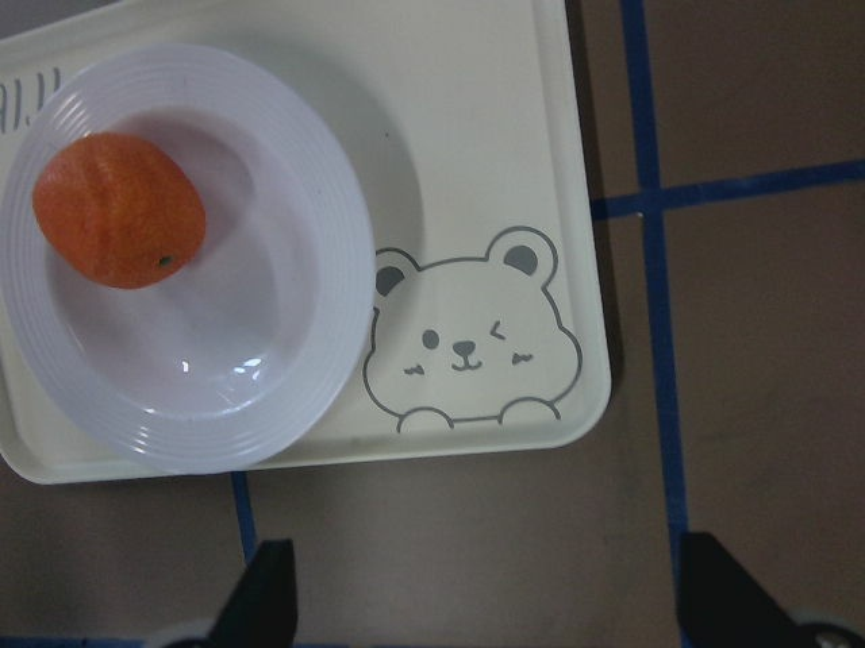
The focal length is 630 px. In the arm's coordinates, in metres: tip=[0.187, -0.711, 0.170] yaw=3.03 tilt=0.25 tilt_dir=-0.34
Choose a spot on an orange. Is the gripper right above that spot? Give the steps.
Orange: at (118, 208)
Where the gripper would land: (539, 417)
Offset right in the image ≈ -0.182 m
Offset up in the image ≈ 0.106 m
Image right, in the arm's axes = (cos(yaw), sin(yaw)) = (cos(3.03), sin(3.03)) = (-0.994, 0.111)
Image up, in the arm's axes = (-sin(yaw), cos(yaw)) = (-0.111, -0.994)
Move = offset right · image right + offset up · image up = -0.182 · (-0.994, 0.111) + 0.106 · (-0.111, -0.994) = (0.169, -0.126) m
Target = tip + move = (0.187, -0.711) + (0.169, -0.126) = (0.356, -0.837) m
Distance to move = √(0.169² + (-0.126)²) = 0.211 m
Lined up (within 0.02 m)? 0.211 ≥ 0.02, so no
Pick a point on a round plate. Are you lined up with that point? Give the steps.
Round plate: at (203, 370)
Where the gripper would land: (539, 417)
Offset right in the image ≈ -0.193 m
Offset up in the image ≈ 0.022 m
Image right, in the arm's axes = (cos(yaw), sin(yaw)) = (cos(3.03), sin(3.03)) = (-0.994, 0.111)
Image up, in the arm's axes = (-sin(yaw), cos(yaw)) = (-0.111, -0.994)
Move = offset right · image right + offset up · image up = -0.193 · (-0.994, 0.111) + 0.022 · (-0.111, -0.994) = (0.189, -0.043) m
Target = tip + move = (0.187, -0.711) + (0.189, -0.043) = (0.376, -0.754) m
Distance to move = √(0.189² + (-0.043)²) = 0.194 m
Lined up (within 0.02 m)? 0.194 ≥ 0.02, so no
